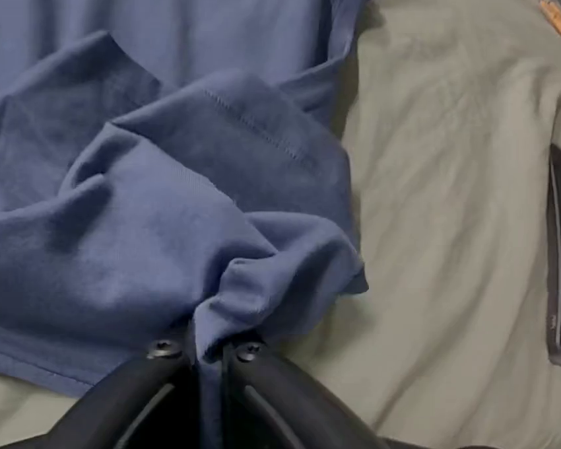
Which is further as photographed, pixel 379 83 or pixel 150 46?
pixel 379 83

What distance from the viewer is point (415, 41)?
0.798 feet

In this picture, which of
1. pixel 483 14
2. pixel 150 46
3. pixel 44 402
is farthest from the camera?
pixel 483 14

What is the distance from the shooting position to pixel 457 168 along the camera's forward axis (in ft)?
0.666

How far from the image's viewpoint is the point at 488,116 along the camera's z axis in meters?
0.236

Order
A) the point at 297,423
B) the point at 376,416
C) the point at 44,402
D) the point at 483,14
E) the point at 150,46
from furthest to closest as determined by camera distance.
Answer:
the point at 483,14, the point at 150,46, the point at 376,416, the point at 44,402, the point at 297,423

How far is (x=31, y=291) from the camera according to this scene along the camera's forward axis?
96 mm

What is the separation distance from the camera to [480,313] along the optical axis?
171mm

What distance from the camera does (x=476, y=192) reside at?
20.0 centimetres

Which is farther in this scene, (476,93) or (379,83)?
(476,93)

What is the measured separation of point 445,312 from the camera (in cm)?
16.5

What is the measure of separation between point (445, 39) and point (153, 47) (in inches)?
9.02

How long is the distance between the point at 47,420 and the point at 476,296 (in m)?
0.191

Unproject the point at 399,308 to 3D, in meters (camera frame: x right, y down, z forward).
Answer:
(0.052, 0.037, 0.158)

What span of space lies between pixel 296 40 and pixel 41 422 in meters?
0.217

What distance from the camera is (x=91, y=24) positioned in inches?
6.27

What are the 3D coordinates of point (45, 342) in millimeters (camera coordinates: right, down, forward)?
(-74, 42, 103)

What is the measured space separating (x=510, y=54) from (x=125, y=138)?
356 mm

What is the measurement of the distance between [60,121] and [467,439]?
0.736 feet

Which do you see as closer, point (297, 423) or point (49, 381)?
point (297, 423)

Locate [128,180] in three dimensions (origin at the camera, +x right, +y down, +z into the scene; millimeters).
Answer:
(-48, -13, 112)

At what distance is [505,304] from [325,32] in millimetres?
185

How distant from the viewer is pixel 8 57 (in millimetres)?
136
